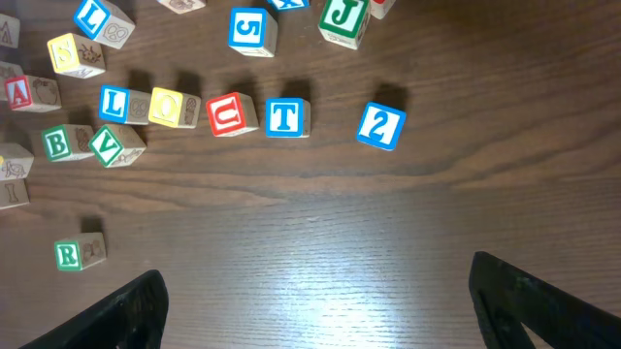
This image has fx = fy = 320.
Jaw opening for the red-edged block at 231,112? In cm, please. 3.8 cm
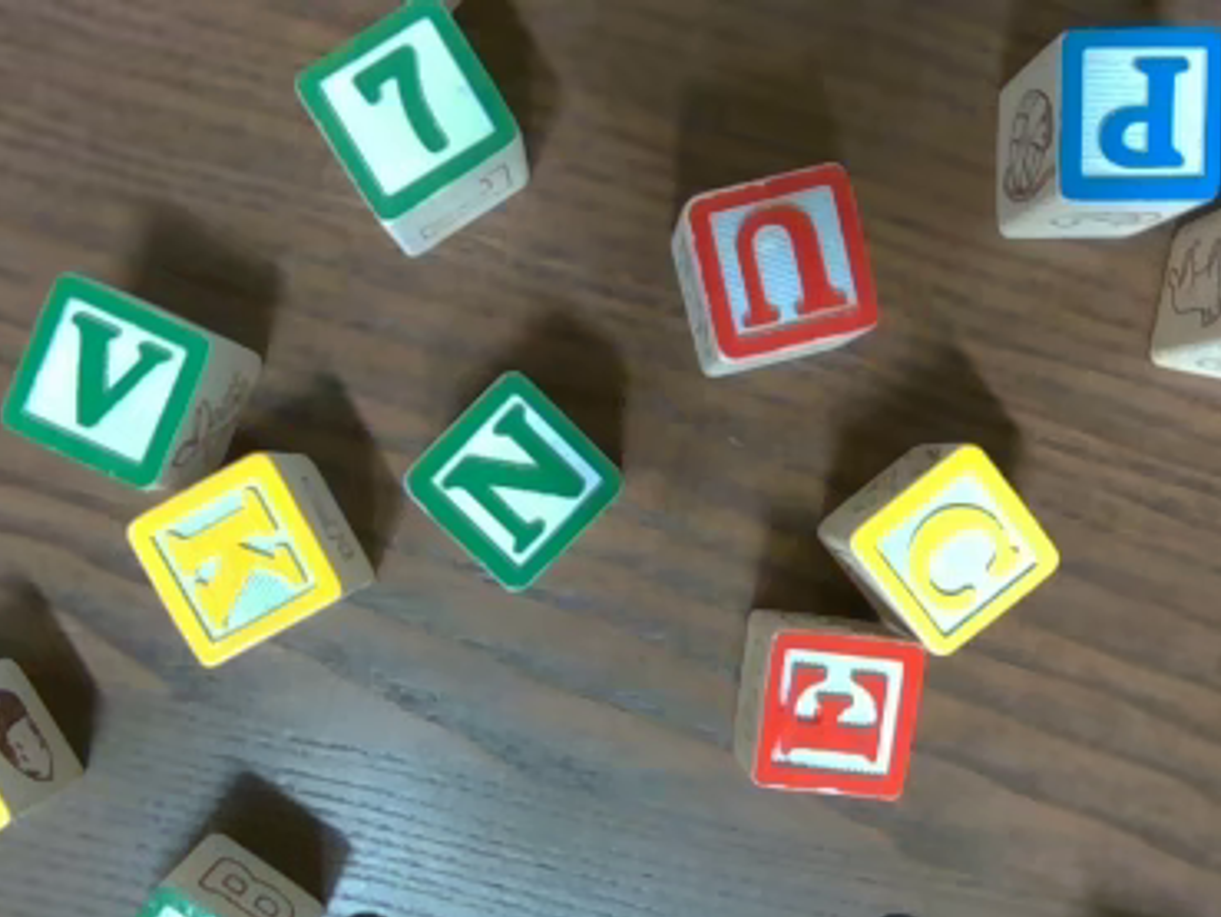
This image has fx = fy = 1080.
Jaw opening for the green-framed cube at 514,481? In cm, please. 3.0 cm
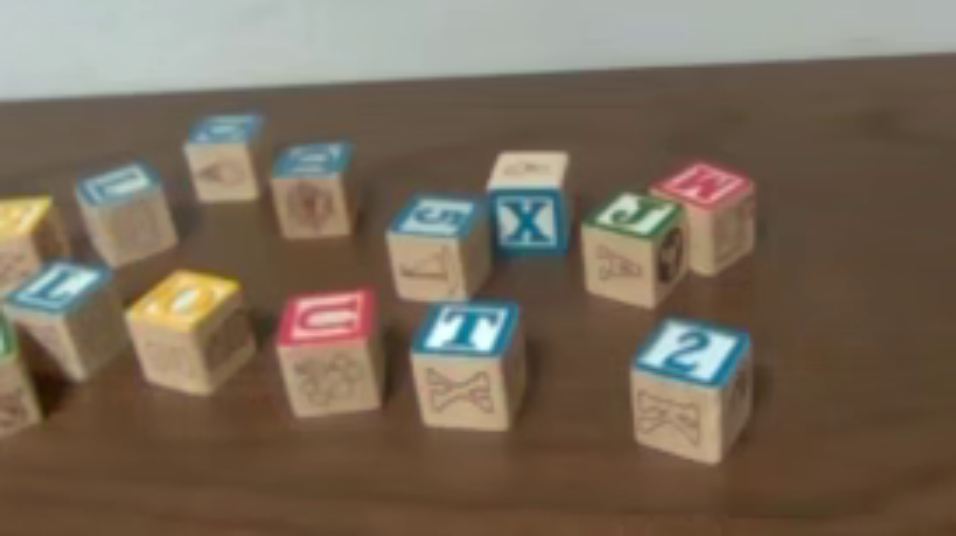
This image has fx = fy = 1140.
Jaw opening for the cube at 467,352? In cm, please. 3.5 cm
